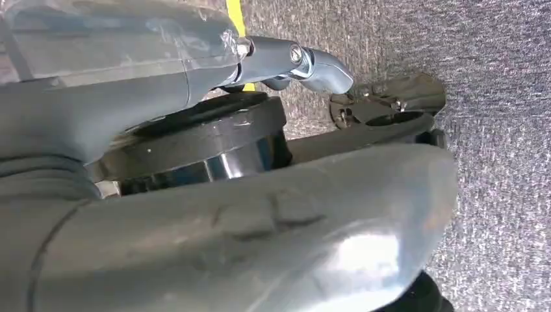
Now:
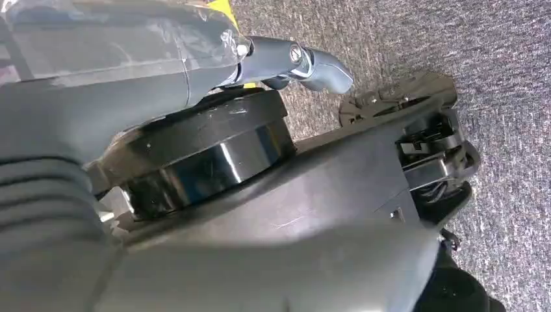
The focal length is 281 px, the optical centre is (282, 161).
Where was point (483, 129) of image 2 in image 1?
[463, 137]
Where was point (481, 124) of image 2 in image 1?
[462, 132]
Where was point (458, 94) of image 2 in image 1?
[446, 100]
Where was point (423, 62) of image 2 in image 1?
[420, 62]
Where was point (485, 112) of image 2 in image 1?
[467, 121]
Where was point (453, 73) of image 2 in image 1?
[446, 78]
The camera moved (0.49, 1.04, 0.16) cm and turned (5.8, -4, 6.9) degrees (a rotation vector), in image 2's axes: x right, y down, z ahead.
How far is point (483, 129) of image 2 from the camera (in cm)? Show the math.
Match in image 1: (463, 137)
Lens distortion: small
Corrected for the turn = (463, 137) rotated by (-5.8, 4, -6.9) degrees = (488, 141)
Shift in y = 141 - 129 = 12 px
Pixels from centre = 141 - 161 = -20 px
Depth = (focal length * move down - pixels from centre * move ahead) / shift = (281 * 1.04 - (-20) * 0.16) / 12 = (292.24 - (-3.2)) / 12 = 295.44 / 12 = 24.6 cm
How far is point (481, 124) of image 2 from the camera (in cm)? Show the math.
Match in image 1: (462, 132)
Lens distortion: small
Corrected for the turn = (462, 132) rotated by (-5.8, 4, -6.9) degrees = (486, 136)
Shift in y = 136 - 124 = 12 px
Pixels from centre = 136 - 161 = -25 px
Depth = (focal length * move down - pixels from centre * move ahead) / shift = (281 * 1.04 - (-25) * 0.16) / 12 = (292.24 - (-4)) / 12 = 296.24 / 12 = 24.7 cm
